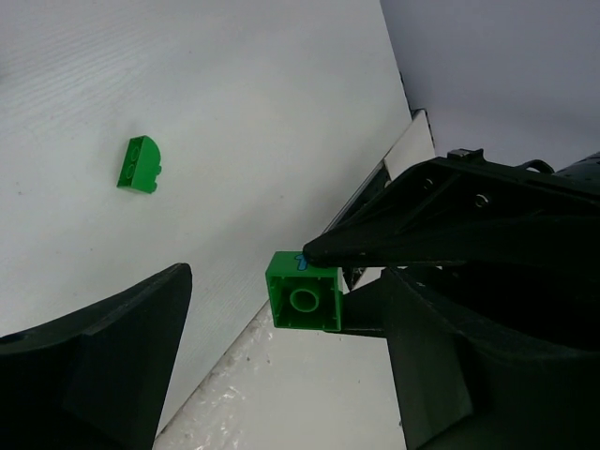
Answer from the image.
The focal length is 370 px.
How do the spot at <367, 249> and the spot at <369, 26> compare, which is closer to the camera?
spot at <367, 249>

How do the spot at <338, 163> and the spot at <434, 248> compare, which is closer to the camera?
spot at <434, 248>

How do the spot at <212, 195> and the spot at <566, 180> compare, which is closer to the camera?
spot at <566, 180>

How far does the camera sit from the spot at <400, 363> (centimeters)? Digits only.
11.7

